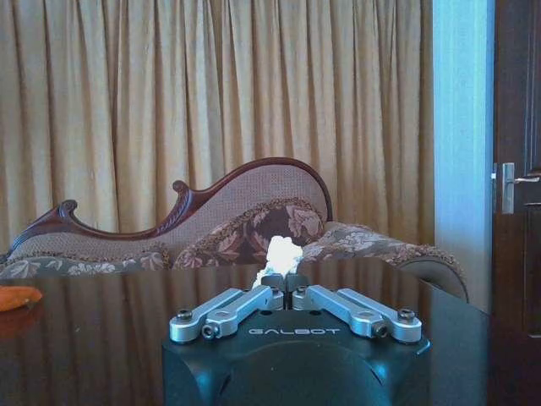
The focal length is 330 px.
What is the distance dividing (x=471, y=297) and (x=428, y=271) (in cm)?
103.4

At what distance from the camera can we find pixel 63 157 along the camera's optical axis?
2145 millimetres

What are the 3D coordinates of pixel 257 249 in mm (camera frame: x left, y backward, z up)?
(43, -1488, -200)

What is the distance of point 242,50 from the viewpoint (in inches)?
88.53

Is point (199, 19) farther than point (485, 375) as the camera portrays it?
Yes

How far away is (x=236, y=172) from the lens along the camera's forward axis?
177.1 cm

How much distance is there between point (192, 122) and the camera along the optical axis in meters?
2.215

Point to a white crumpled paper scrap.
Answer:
[283, 252]

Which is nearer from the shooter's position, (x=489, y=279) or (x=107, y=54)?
(x=489, y=279)

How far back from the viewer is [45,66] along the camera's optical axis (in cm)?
208.5

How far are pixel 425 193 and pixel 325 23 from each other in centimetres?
143.7

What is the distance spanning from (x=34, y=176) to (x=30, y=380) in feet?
7.525

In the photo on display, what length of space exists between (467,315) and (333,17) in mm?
2459

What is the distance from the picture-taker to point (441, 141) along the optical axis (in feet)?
6.452

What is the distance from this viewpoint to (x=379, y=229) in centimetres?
237.2

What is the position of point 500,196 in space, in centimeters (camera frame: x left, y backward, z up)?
(-109.0, -153.6, 4.0)

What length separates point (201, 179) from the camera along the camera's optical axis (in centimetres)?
222.9
